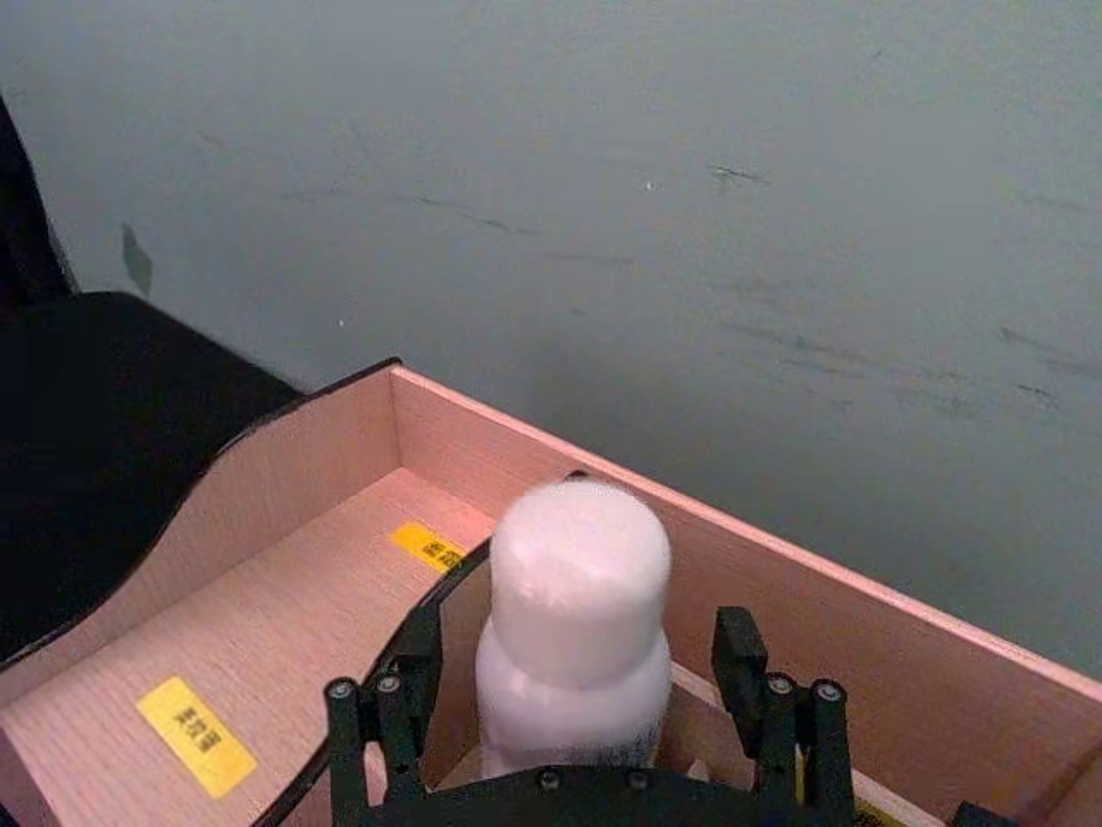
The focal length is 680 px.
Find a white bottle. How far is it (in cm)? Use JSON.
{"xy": [572, 667], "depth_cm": 12.8}
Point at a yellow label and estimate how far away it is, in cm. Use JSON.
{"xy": [174, 710], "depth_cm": 21.6}
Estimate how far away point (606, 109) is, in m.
0.28
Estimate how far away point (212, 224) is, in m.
0.54
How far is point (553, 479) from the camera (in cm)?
25.7
